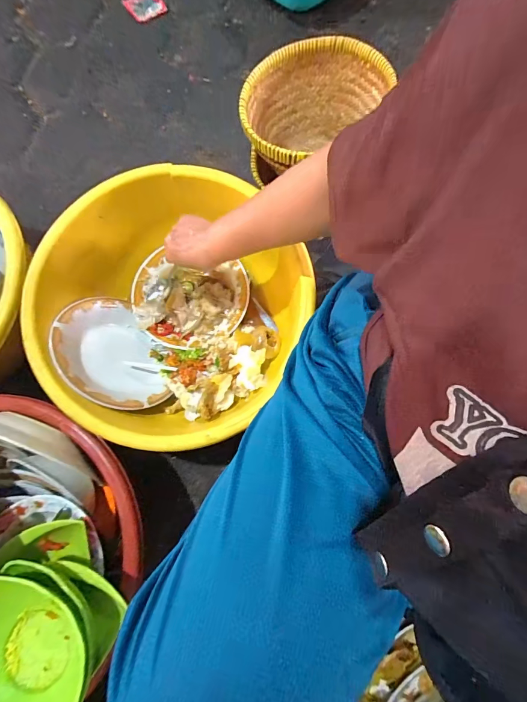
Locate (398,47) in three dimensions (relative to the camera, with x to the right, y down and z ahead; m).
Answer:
(0.332, -0.745, 0.832)

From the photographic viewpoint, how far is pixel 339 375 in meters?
0.325

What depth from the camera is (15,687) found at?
371mm

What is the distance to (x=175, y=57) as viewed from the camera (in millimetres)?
809

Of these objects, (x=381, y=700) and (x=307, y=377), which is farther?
(x=381, y=700)

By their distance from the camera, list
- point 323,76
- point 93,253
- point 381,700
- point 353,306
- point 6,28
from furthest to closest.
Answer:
point 6,28 > point 93,253 > point 323,76 > point 381,700 > point 353,306

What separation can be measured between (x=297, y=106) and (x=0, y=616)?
0.808 metres

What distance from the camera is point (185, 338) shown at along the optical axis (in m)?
0.641

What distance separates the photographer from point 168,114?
2.537ft

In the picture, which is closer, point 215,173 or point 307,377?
point 307,377

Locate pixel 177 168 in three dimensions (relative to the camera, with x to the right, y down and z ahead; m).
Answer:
(-0.136, -0.289, 0.536)

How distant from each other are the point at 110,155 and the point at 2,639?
2.807ft

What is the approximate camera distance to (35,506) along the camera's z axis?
459 mm

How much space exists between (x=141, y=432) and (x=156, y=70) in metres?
0.848

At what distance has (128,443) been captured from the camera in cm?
46.1

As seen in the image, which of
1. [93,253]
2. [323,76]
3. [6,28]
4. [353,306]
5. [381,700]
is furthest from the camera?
[6,28]

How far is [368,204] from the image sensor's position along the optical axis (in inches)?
9.73

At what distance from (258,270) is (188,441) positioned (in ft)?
1.146

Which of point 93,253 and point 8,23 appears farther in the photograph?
point 8,23

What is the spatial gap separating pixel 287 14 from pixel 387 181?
924mm

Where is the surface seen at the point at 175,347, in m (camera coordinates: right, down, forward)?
(-0.164, -0.006, 0.633)

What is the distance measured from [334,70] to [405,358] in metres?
0.534

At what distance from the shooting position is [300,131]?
1.881 ft
